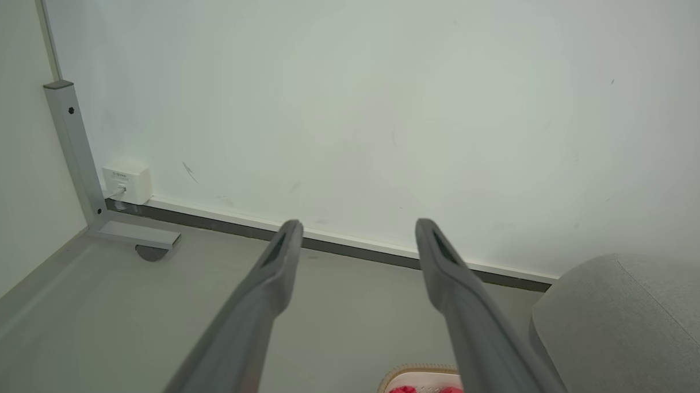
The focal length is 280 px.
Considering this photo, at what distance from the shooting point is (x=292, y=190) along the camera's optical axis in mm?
733

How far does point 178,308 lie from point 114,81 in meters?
0.518

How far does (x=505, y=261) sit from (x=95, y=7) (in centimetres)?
116.4

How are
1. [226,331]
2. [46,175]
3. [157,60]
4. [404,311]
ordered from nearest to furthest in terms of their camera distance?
[226,331], [46,175], [157,60], [404,311]

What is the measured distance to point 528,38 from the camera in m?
0.542

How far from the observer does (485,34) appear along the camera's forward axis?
0.543 metres

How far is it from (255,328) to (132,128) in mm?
799

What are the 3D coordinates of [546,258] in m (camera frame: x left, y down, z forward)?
(-0.588, 0.186, 0.822)

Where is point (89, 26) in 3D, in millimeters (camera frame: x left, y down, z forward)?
(531, -347, 555)

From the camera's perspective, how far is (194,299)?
614 millimetres

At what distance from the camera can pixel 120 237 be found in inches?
24.55

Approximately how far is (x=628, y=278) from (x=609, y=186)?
0.323 m

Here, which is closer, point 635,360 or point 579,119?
point 635,360

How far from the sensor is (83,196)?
569mm

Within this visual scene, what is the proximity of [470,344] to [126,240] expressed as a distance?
30.71 inches

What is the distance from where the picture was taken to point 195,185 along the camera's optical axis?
0.736m

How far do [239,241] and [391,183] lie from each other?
1.486 feet

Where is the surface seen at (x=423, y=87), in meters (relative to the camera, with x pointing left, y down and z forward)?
(-0.155, -0.230, 0.596)

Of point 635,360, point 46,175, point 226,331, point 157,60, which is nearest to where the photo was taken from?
point 226,331

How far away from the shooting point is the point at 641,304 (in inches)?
16.97

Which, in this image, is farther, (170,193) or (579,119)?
(170,193)

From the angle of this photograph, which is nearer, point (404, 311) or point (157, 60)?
point (157, 60)

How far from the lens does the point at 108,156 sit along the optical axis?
699 mm
